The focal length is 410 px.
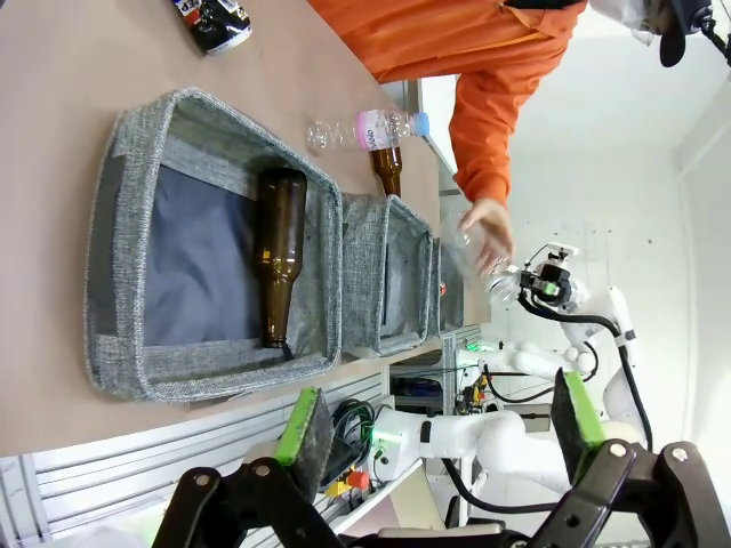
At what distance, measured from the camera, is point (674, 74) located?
198.9 cm

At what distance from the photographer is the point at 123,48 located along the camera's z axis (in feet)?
0.924

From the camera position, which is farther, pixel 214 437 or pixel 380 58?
pixel 380 58

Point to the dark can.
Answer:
(214, 15)

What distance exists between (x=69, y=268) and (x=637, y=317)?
382.1cm

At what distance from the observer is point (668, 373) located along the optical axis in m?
2.859

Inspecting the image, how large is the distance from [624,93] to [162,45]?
10.209ft

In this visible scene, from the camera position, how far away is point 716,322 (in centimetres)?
239.2

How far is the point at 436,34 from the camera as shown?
0.681 meters

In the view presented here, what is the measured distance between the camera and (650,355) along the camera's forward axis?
2.959 m

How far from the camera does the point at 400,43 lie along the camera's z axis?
0.712 meters

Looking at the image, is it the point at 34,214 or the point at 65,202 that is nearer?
the point at 34,214

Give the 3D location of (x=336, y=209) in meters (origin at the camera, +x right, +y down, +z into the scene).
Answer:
(-0.035, -0.086, 0.499)

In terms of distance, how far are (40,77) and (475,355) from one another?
229.2 centimetres

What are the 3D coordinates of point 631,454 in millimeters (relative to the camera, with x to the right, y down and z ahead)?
(69, 46, 86)

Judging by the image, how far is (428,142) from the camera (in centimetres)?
126.3

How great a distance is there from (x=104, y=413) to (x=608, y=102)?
3359 millimetres

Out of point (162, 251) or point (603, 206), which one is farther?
point (603, 206)
